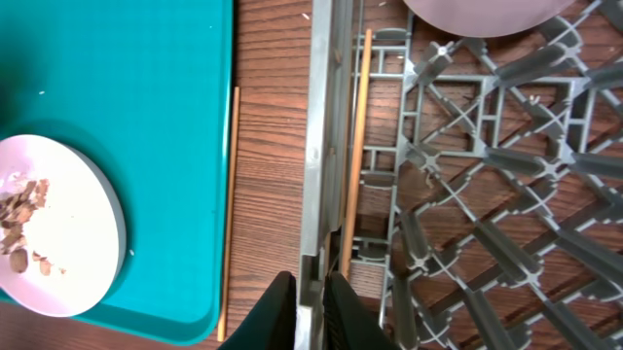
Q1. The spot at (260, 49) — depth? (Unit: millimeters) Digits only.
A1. 261

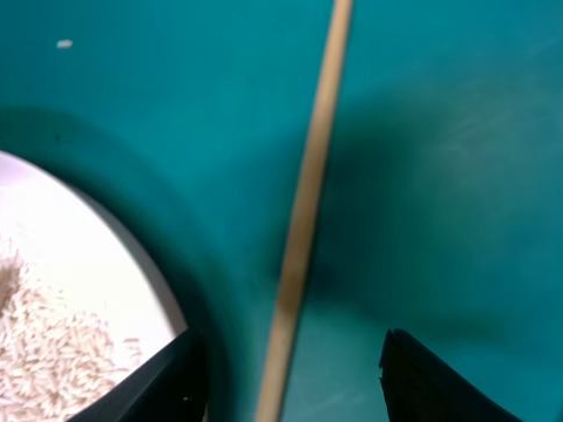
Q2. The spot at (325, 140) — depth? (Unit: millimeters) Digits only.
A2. 118

